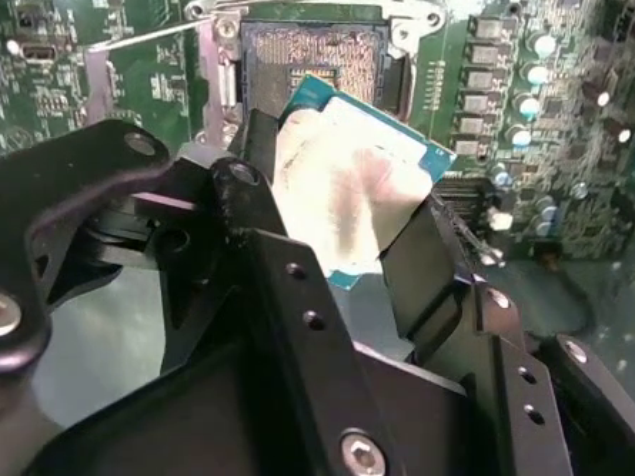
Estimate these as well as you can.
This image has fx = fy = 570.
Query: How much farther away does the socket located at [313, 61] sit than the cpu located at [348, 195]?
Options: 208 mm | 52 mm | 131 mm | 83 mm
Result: 83 mm
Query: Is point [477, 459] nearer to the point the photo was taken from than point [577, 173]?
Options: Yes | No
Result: Yes
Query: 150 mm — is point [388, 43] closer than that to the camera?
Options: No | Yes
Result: No
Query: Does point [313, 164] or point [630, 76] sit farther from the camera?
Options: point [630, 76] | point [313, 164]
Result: point [630, 76]
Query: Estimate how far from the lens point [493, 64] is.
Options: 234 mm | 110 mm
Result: 234 mm
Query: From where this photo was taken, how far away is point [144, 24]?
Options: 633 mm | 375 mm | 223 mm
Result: 223 mm
